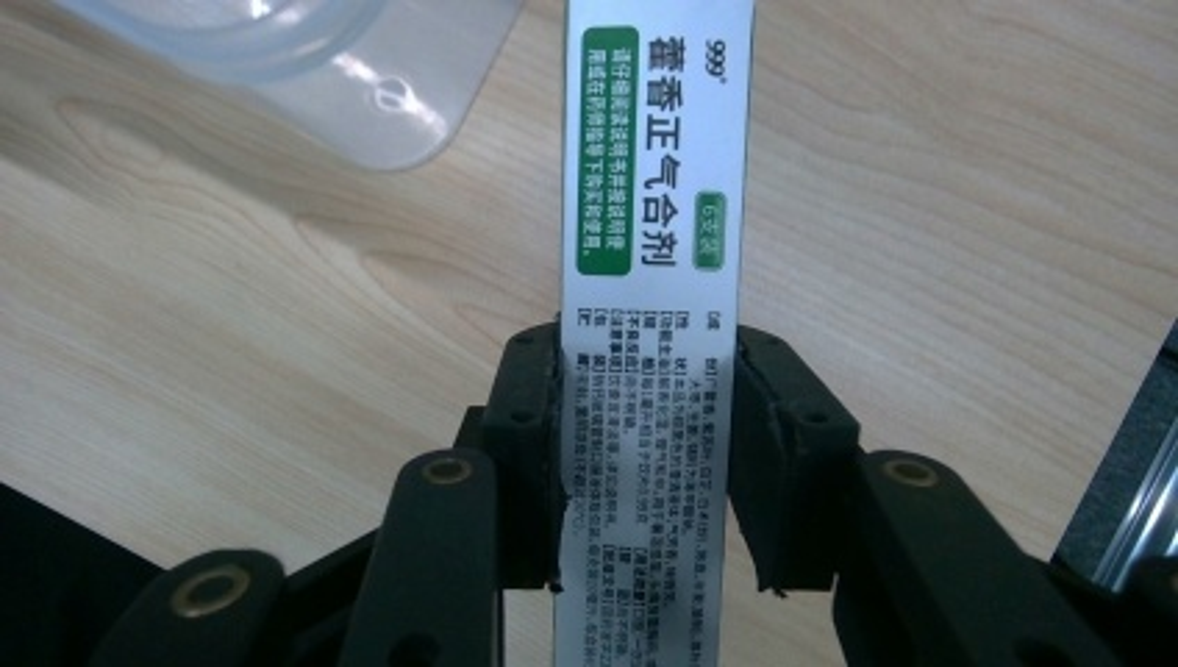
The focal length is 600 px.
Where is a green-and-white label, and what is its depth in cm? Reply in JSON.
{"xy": [659, 51], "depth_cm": 9.1}
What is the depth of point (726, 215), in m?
0.093
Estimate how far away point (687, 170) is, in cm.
9.3
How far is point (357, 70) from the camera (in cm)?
21.6
